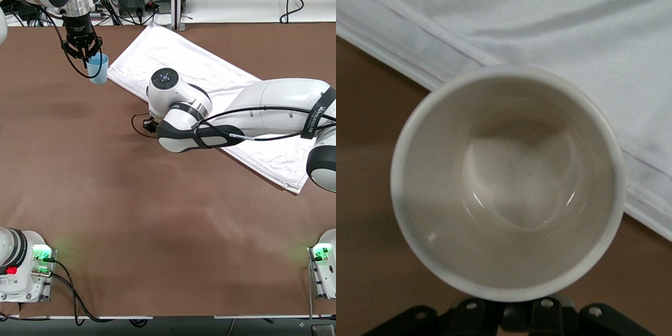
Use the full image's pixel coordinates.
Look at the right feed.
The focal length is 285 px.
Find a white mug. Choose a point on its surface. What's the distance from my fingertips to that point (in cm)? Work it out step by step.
Where the fingertips would meet: at (516, 280), depth: about 16.4 cm
White mug: at (508, 184), depth: about 19.3 cm
Forward = object depth - fingertip depth = 19.3 - 16.4 = 2.9 cm
Right of the fingertips: about -0.8 cm
Down from the fingertips: about -5.5 cm
Total distance = sqrt(forward^2 + right^2 + down^2) = sqrt(2.9^2 + (-0.8)^2 + (-5.5)^2) = 6.3 cm
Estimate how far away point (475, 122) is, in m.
0.17
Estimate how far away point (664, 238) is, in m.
0.22
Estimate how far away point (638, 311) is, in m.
0.22
